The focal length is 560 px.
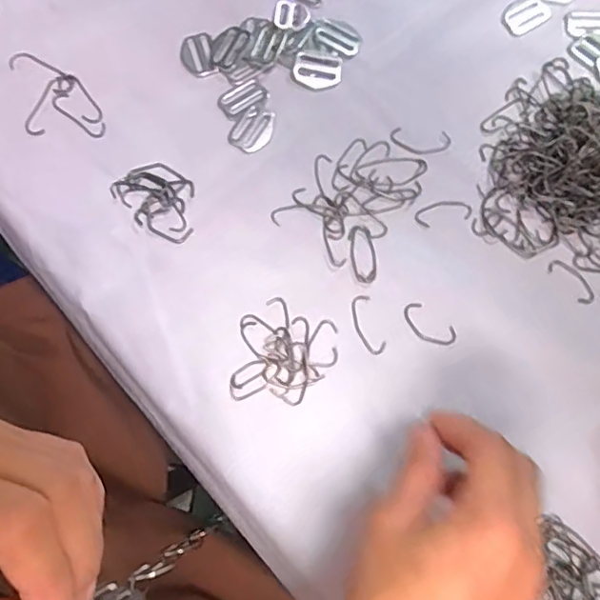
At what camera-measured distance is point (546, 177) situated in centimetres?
35.6

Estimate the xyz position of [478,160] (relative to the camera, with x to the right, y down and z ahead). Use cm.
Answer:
(11.7, -9.1, 36.8)

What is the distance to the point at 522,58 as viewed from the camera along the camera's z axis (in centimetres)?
38.7

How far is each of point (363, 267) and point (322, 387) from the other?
78 mm

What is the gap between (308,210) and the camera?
355 mm

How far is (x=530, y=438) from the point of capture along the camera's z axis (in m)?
0.33

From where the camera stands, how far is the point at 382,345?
1.102ft

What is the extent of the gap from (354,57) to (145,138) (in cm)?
15.2

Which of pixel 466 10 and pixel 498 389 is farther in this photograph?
pixel 466 10

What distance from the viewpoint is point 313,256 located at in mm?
347

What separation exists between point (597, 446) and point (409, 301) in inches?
5.36

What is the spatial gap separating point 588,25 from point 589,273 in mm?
185

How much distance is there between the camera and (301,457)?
323 millimetres

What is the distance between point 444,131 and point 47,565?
0.33 meters

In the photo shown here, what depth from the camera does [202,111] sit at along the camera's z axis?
0.37 m

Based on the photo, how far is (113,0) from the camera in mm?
390

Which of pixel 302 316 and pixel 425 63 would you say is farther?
pixel 425 63

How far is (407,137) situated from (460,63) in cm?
7.0

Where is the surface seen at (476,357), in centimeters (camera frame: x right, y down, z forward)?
(10.5, 3.4, 33.6)

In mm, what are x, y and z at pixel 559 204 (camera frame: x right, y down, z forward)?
(163, -60, 355)

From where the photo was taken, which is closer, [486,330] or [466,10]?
[486,330]
